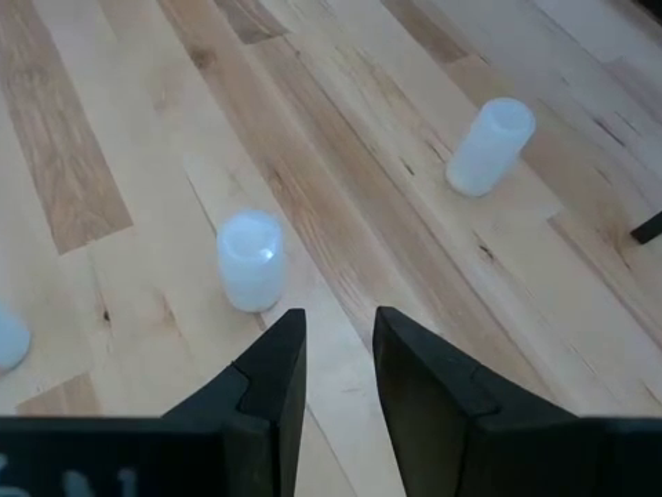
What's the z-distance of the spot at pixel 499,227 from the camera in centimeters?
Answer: 30.7 centimetres.
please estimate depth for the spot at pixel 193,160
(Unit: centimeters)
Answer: 30.1 centimetres.
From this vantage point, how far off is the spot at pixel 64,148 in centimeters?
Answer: 29.2 centimetres.
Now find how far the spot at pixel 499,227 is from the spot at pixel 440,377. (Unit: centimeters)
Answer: 25.7 centimetres.
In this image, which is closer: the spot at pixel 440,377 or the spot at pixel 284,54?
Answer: The spot at pixel 440,377.
